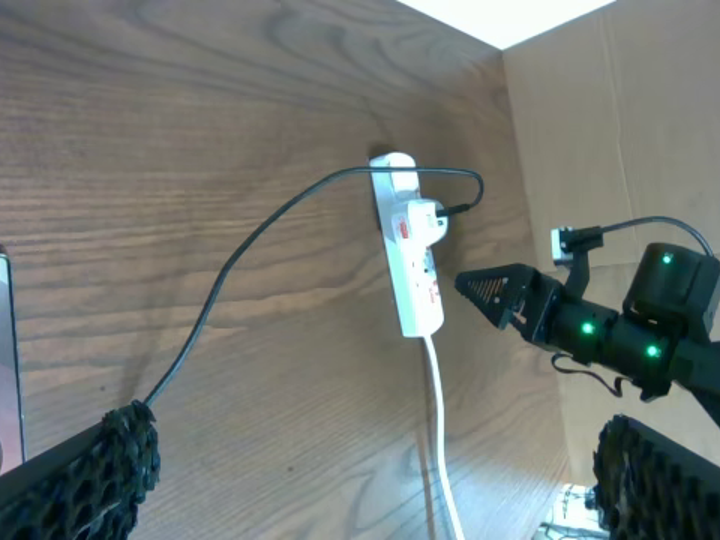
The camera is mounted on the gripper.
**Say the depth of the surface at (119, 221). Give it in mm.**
333 mm

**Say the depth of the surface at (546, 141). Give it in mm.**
840 mm

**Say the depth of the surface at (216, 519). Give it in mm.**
360 mm

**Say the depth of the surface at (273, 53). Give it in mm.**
453 mm

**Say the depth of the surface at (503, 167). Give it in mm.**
811 mm

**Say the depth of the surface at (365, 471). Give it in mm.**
482 mm

